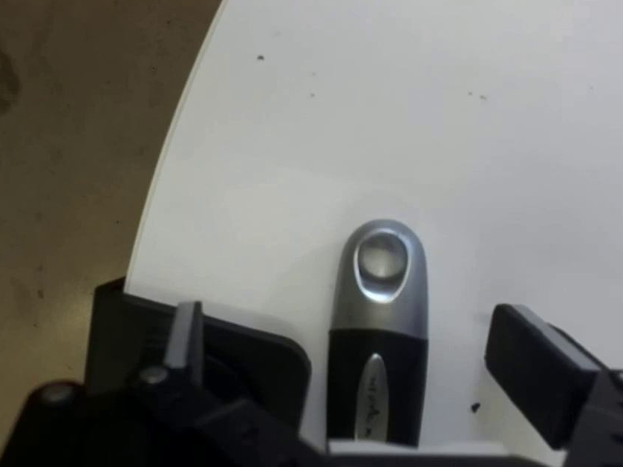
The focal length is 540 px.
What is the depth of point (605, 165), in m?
0.153
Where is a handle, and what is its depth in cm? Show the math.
Position in the image: (378, 343)
Edge pixels: (329, 330), (428, 334)
Apparent size = √((428 - 329)² + (334 - 330)²) = 99 px
Actual size ≈ 2.9 cm
Depth = focal length × actual size / apparent size = 540 × 2.9 / 99 = 15.8 cm
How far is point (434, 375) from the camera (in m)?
0.174
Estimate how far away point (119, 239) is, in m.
1.043
